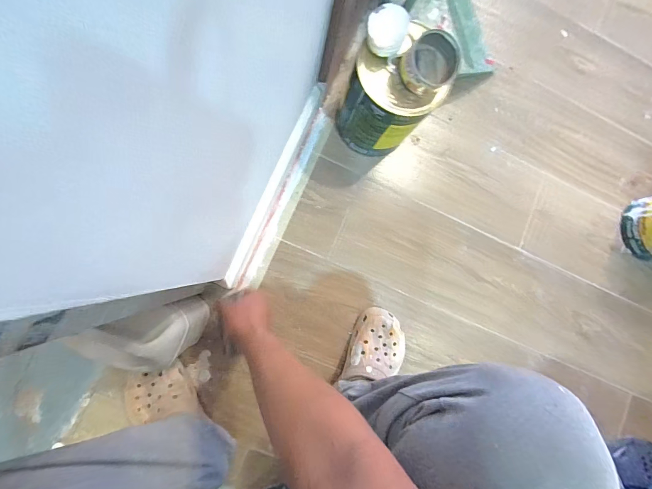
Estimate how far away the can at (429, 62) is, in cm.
52.3
